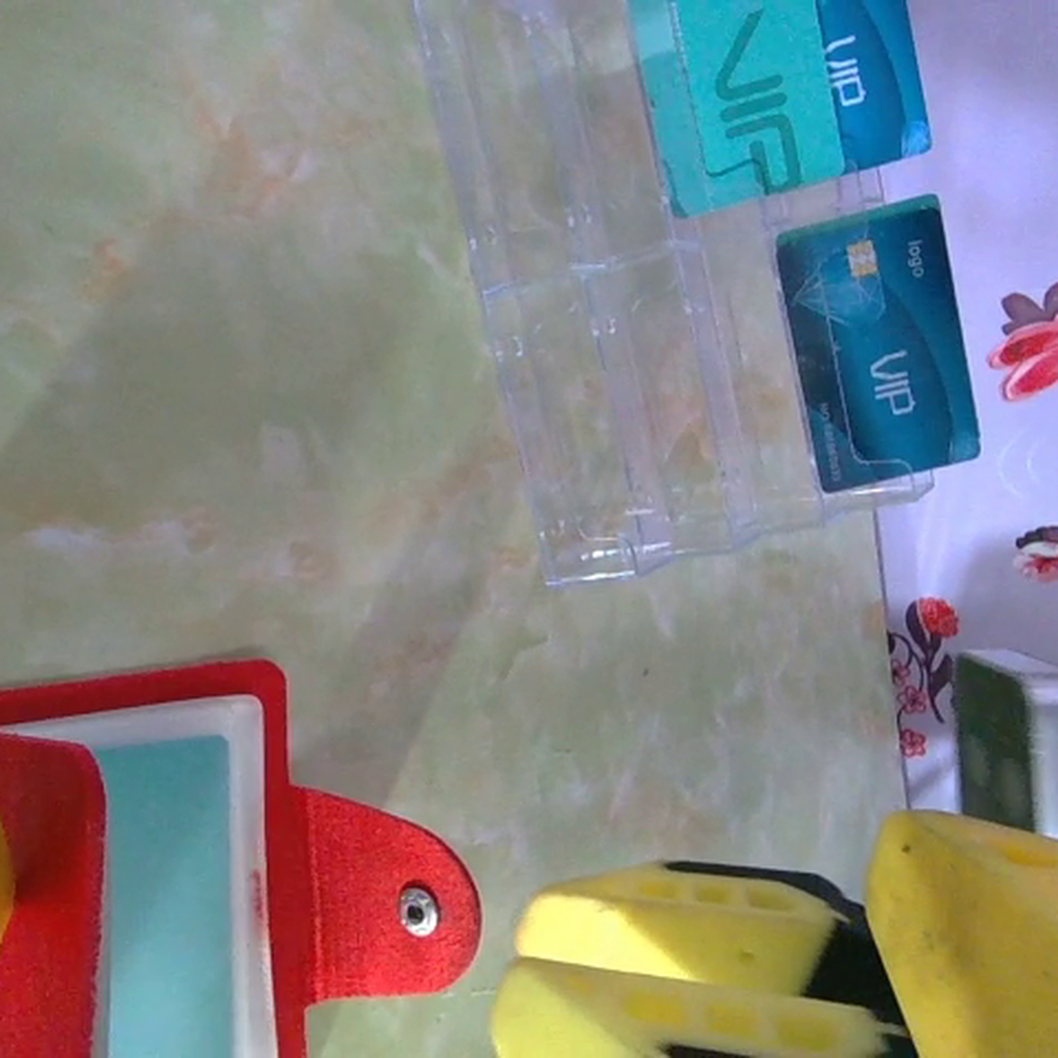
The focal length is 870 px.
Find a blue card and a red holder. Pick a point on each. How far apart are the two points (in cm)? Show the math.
Blue card: at (869, 285), depth: about 28.8 cm
Red holder: at (344, 860), depth: about 18.8 cm
Difference in the image plane: about 22.6 cm
Depth difference = 28.8 - 18.8 = 10.0 cm
Distance = sqrt(difference in the image plane^2 + depth difference^2) = sqrt(22.6^2 + 10.0^2) = 24.7 cm
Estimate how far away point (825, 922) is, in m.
0.173
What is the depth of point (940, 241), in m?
0.285
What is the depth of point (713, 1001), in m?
0.145
